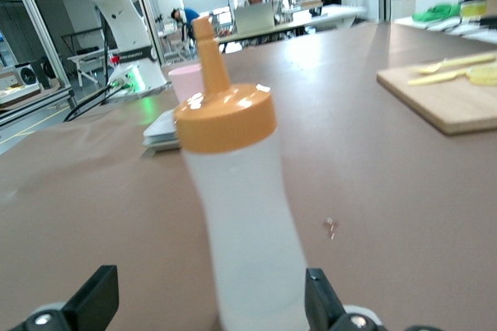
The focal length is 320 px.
A laser rangefinder at the camera fires one pulse that strikes both the ribbed orange cap seen at (228, 118) and the pink cup. Does the reflection off the ribbed orange cap seen at (228, 118) come back later?
Answer: no
Does the ribbed orange cap seen at (228, 118) miss out on being the less distant of it and the pink cup from the lens?
Answer: no
If grasping right here misses the pink cup, was the gripper too far to the right or left in the camera view?
Answer: right
